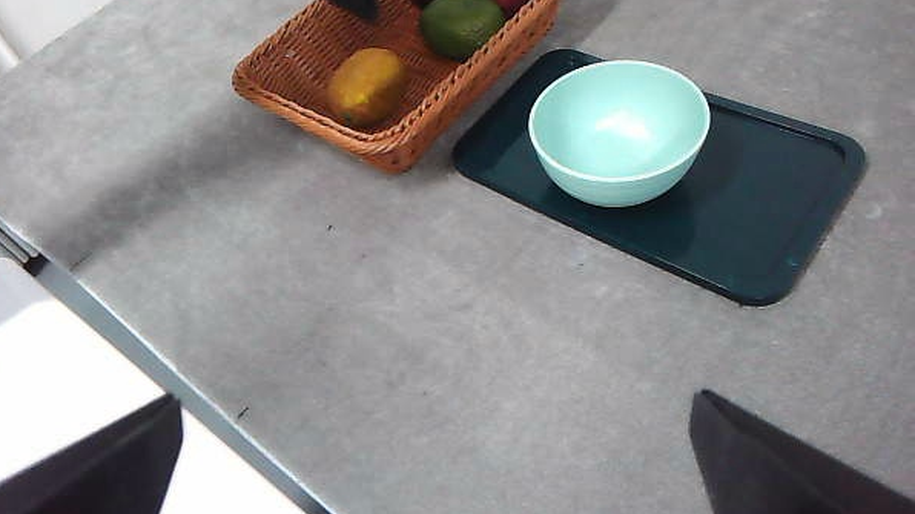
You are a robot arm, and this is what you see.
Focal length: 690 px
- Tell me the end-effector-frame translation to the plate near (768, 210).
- 0.226 meters right, then 0.075 meters down, then 0.345 meters forward
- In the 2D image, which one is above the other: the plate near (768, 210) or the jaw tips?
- the plate near (768, 210)
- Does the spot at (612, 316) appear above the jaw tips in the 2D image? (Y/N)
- Y
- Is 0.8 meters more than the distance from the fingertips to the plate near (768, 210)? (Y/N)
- Y
